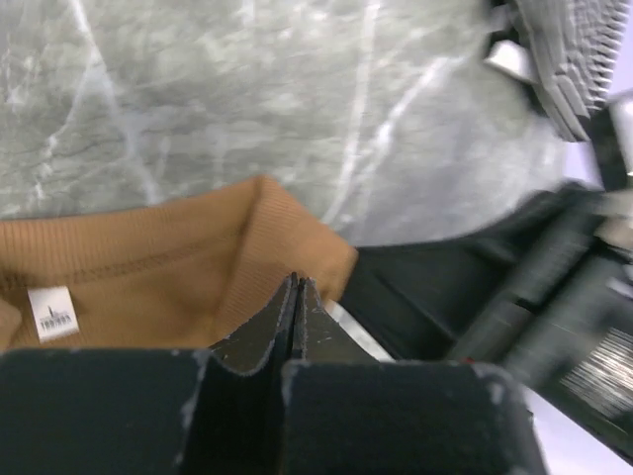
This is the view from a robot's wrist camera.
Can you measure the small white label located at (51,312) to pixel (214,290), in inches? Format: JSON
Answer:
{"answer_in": 2.3}
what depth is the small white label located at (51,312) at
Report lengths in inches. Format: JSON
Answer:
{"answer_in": 4.9}
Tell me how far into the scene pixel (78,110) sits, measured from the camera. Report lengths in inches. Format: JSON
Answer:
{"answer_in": 4.9}
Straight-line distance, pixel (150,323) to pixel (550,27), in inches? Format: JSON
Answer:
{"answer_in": 12.0}
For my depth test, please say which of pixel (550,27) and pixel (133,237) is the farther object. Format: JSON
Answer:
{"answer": "pixel (550,27)"}
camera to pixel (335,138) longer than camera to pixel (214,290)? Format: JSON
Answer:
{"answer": true}
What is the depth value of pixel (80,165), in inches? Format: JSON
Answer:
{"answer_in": 5.0}
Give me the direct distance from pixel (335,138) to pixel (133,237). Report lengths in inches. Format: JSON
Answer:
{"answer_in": 4.5}
